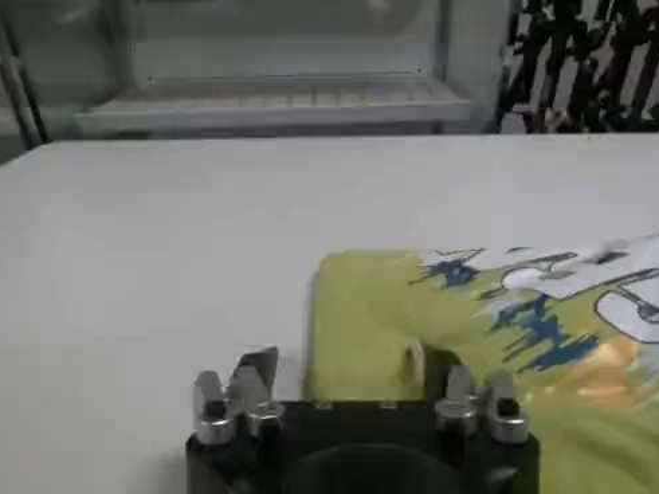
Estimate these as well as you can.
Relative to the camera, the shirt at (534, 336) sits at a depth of 23.7 centimeters.
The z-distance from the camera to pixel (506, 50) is 85.0 centimeters.
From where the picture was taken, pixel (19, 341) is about 24.3 centimeters away.
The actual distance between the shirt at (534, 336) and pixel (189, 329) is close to 19.0 centimeters.
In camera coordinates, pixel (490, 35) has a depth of 90.3 centimeters.
